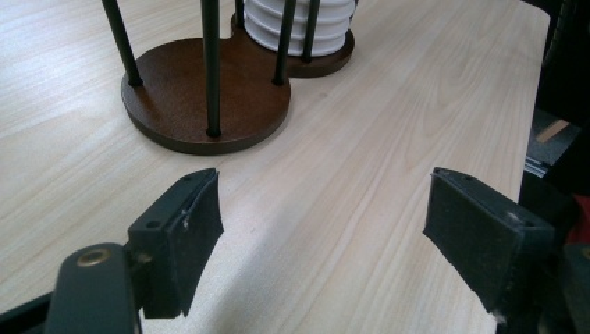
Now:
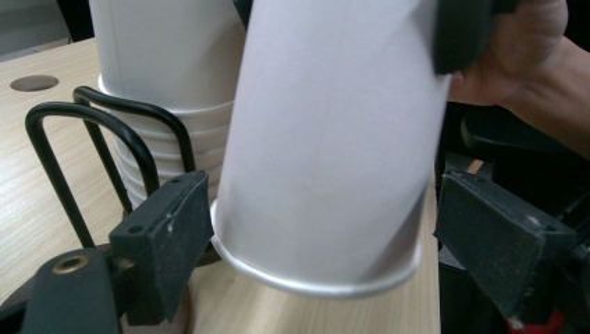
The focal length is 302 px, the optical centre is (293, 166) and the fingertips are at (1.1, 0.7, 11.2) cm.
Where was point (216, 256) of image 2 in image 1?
[316, 73]
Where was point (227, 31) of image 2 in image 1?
out of view
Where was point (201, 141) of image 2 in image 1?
out of view
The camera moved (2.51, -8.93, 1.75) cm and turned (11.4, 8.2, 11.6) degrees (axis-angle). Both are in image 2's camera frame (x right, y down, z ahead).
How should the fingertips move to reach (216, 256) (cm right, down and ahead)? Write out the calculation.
Same point in image 1: (316, 73)
Lens distortion: small
Without the rotation = (316, 73) rotated by (-11.4, -8.2, -11.6) degrees = (260, 137)
Disparity in y = 137 - 256 = -119 px
Pixels from centre = 137 - 166 = -29 px
Depth = (focal length × move down - pixels from centre × move ahead) / disparity = (302 × (-8.93) - (-29) × 1.75) / (-119) = (-2696.86 - (-50.75)) / (-119) = -2646.11 / (-119) = 22.2 cm
Right of the camera = (x - centre x) × depth / focal length = (216 - 293) × 22.2 / 302 = -5.7 cm
Down from the camera = (y - centre y) × depth / focal length = (256 - 166) × 22.2 / 302 = 6.6 cm
Offset = (right, down, depth) - fingertips = (-5.7, 6.6, 22.2) - (1.1, 0.7, 11.2) = (-6.8, 5.9, 11.0) cm
Would closing now pinch that exact spot? no
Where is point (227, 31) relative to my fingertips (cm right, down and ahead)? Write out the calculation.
Same point in image 1: out of view, so can't triangulate
Estimated depth ≈ 14.4 cm
Right of the camera = (x - centre x) × depth / focal length = (227 - 293) × 14.4 / 302 = -3.1 cm
Down from the camera = (y - centre y) × depth / focal length = (31 - 166) × 14.4 / 302 = -6.4 cm
Offset = (right, down, depth) - fingertips = (-3.1, -6.4, 14.4) - (1.1, 0.7, 11.2) = (-4.2, -7.1, 3.2) cm
Would closing now pinch that exact spot? no
